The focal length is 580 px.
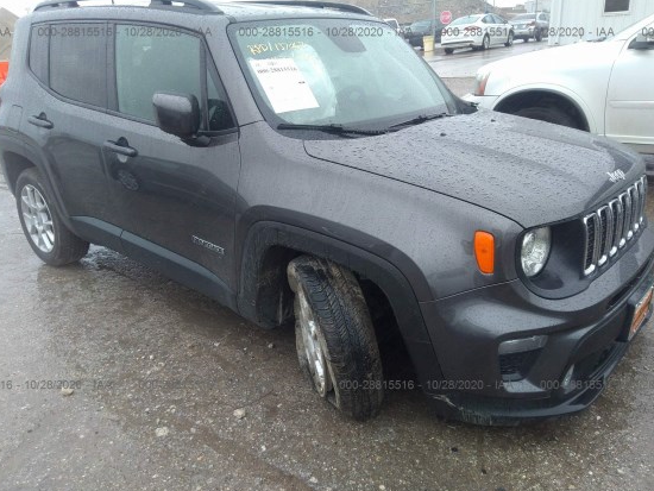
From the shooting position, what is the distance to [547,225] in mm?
2106

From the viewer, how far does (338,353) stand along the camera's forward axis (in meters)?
2.40

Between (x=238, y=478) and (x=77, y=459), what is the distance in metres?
0.76

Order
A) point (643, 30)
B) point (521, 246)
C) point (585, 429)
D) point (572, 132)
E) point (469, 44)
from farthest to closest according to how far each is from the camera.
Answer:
point (469, 44), point (643, 30), point (572, 132), point (585, 429), point (521, 246)

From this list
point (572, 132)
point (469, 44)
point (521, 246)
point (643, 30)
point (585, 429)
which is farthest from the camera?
point (469, 44)

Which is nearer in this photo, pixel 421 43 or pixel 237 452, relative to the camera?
pixel 237 452

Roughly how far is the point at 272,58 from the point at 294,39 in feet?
0.80

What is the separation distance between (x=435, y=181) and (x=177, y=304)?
2333 mm

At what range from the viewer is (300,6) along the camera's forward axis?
12.0 feet

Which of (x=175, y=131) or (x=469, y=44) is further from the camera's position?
(x=469, y=44)

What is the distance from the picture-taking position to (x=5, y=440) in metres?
2.75

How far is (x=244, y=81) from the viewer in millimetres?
2791

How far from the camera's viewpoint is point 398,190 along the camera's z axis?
2.22 metres

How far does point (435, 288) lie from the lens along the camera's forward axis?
2.11 metres

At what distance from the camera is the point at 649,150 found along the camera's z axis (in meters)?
5.29

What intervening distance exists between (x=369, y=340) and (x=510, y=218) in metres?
0.79

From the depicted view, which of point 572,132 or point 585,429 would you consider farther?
point 572,132

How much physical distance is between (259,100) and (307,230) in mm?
762

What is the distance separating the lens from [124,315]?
3854 mm

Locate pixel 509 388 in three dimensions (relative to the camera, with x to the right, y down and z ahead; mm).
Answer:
(689, 538, 2173)

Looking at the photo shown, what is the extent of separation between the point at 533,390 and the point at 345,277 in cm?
86

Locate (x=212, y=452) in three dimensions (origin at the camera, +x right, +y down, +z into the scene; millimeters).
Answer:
(-511, 921, 2578)

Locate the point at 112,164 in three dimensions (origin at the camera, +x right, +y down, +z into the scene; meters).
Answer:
(-1.27, -0.48, 3.41)
